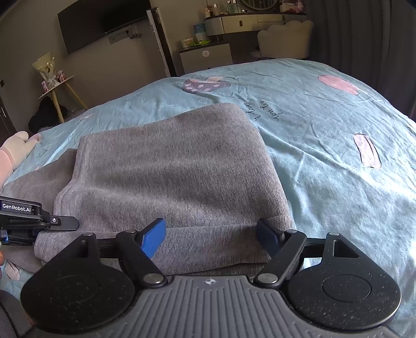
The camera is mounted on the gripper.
Give the depth of the light-blue printed bedsheet at (325, 125) relative to the camera. (Unit: cm) Use a full sentence.
Answer: The picture puts the light-blue printed bedsheet at (325, 125) at a depth of 26.4 cm.
Give the depth of pixel (111, 145) relative to the camera. (Unit: cm) Tell me briefly.
Answer: The picture puts pixel (111, 145) at a depth of 23.7 cm.
Give the depth of pixel (215, 40) relative to the camera. (Unit: cm) Tell me briefly.
Answer: The picture puts pixel (215, 40) at a depth of 131.8 cm.
Give the depth of pixel (133, 252) relative to the camera. (Unit: cm) Tell me briefly.
Answer: The picture puts pixel (133, 252) at a depth of 7.1 cm.
Give the depth of pixel (159, 171) relative to the camera. (Unit: cm) Tell me briefly.
Answer: The picture puts pixel (159, 171) at a depth of 18.8 cm.
Give the depth of pixel (198, 168) relative to the camera. (Unit: cm) Tell me briefly.
Answer: The picture puts pixel (198, 168) at a depth of 17.9 cm.
From where the camera stands, is pixel (337, 115) or pixel (194, 95) closer? Use a full sentence.
Answer: Of the two, pixel (337, 115) and pixel (194, 95), the one nearest the camera is pixel (337, 115).
How far apart are the light-blue printed bedsheet at (325, 125) and pixel (194, 95) in real space, point to point, in cm? Use a full sentence.
Answer: Pixel (194, 95) lies at a distance from the light-blue printed bedsheet at (325, 125) of about 31.6 cm.
